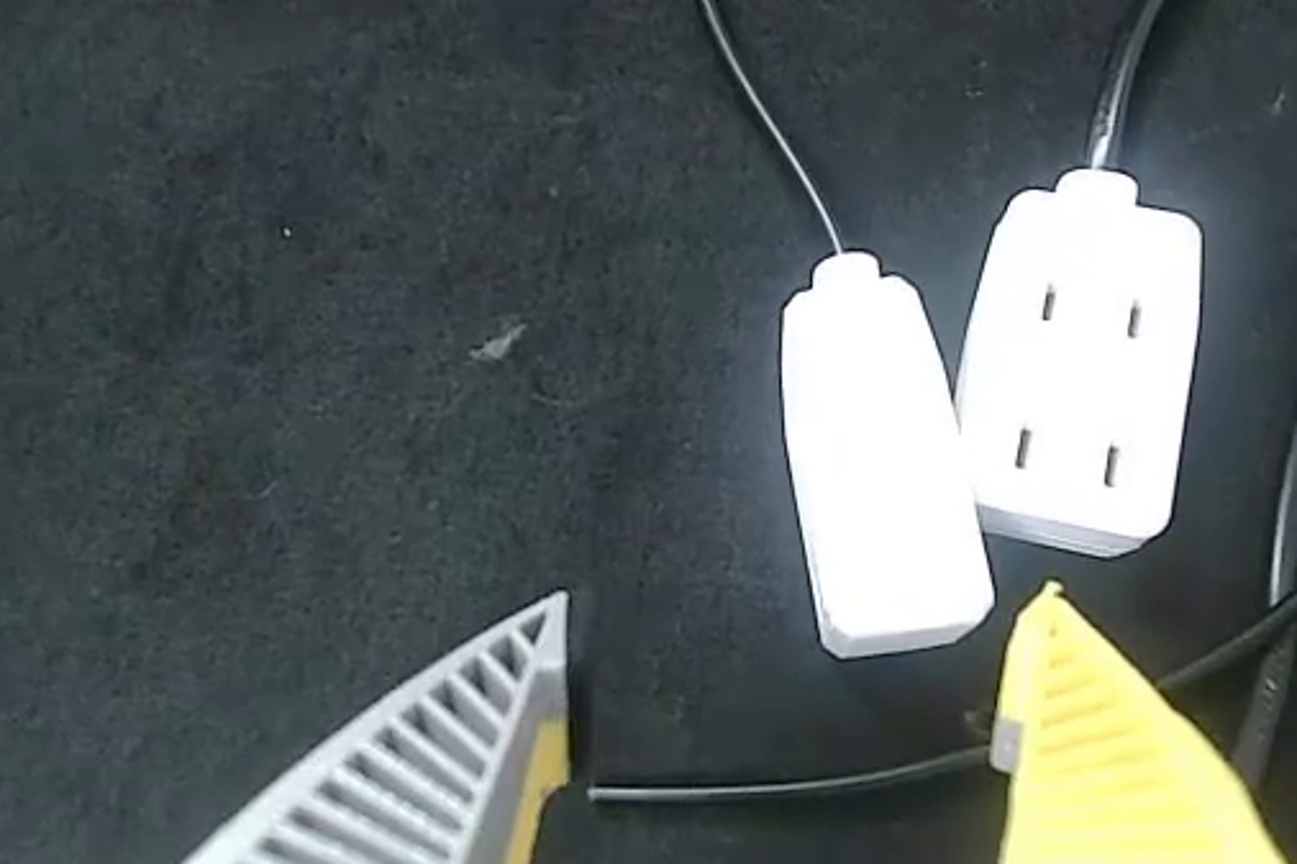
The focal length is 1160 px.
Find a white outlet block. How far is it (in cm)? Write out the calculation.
Position in the image: (1082, 337)
Opposite edges: (1051, 545), (1105, 172)
Size in pixels = √((1105 - 1051)² + (545 - 172)²) = 377 px
True size ≈ 5.5 cm
Distance = focal length · true size / size in pixels = 1160 · 5.5 / 377 = 16.9 cm
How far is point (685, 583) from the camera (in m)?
0.17
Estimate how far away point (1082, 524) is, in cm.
15.3
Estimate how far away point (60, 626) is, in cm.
17.6
